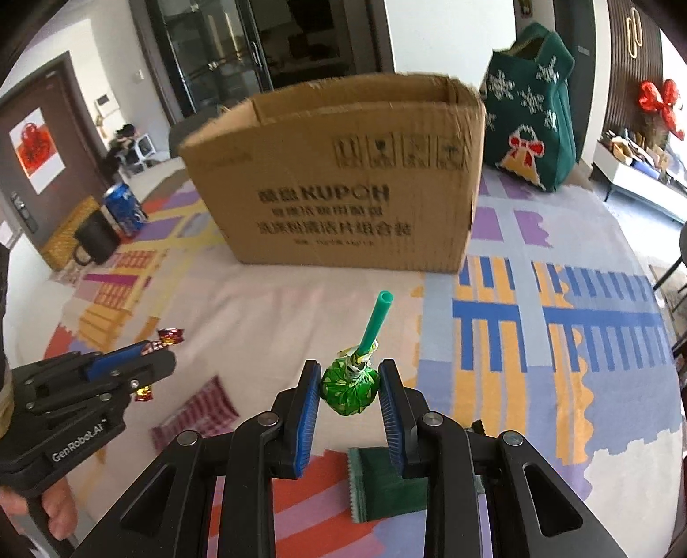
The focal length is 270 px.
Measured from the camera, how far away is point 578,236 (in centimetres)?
23.2

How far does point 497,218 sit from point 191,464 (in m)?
0.328

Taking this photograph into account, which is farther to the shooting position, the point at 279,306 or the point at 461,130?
the point at 279,306

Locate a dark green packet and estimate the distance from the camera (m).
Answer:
(385, 483), 0.128 m

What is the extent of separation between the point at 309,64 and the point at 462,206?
3.473 metres

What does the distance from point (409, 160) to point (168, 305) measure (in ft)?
0.955

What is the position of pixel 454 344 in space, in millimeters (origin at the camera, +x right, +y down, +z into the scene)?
(84, 48, 188)

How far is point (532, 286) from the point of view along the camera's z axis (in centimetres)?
20.5

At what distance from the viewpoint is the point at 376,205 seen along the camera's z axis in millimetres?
188

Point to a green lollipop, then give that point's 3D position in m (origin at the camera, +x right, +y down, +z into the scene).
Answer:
(351, 386), at (0.003, 0.040, 0.096)

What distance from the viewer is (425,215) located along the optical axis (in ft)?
0.606

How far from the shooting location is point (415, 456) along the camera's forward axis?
60mm

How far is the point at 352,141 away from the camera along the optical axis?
15.1 centimetres

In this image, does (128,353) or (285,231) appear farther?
(285,231)

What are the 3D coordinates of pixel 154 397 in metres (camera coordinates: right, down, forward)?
(-0.182, 0.110, 0.195)

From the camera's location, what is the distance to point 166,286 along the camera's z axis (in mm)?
294

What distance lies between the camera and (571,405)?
0.433 feet

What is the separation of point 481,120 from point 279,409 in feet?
0.563
